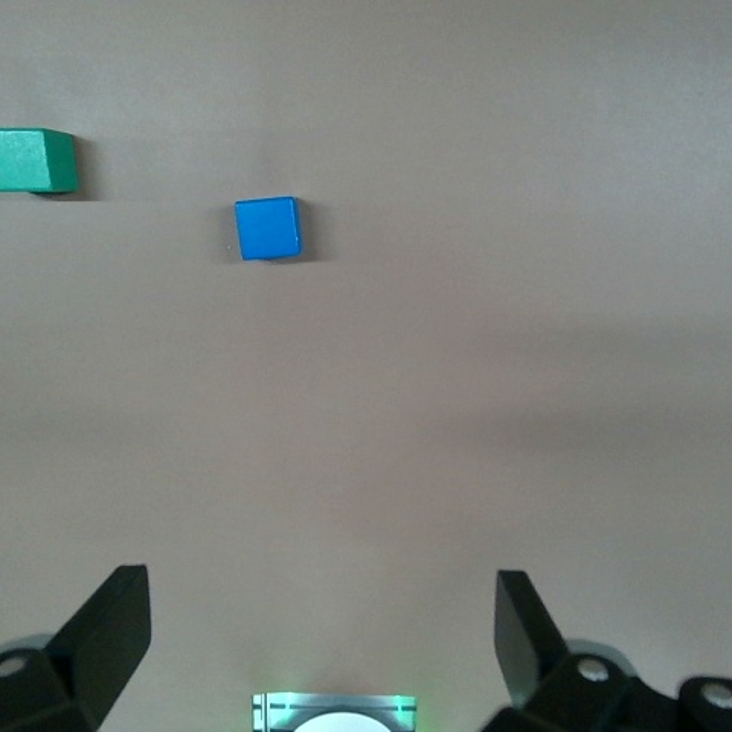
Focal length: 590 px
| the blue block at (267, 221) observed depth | 20in |
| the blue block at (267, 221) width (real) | 2in |
